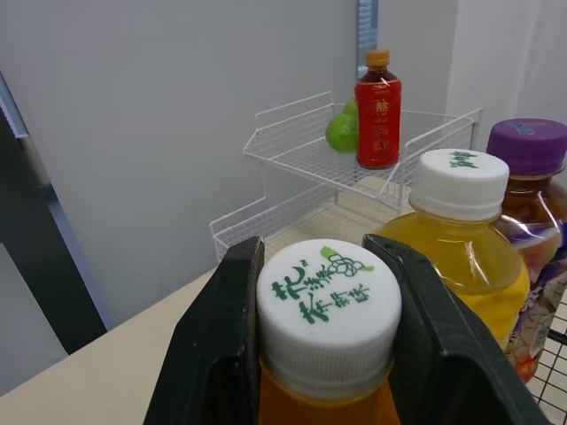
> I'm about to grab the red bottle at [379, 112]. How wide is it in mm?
47
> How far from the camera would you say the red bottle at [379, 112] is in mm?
376
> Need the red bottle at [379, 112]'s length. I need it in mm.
128
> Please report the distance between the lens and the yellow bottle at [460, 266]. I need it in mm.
110
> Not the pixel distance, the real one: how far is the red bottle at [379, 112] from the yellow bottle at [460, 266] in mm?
298
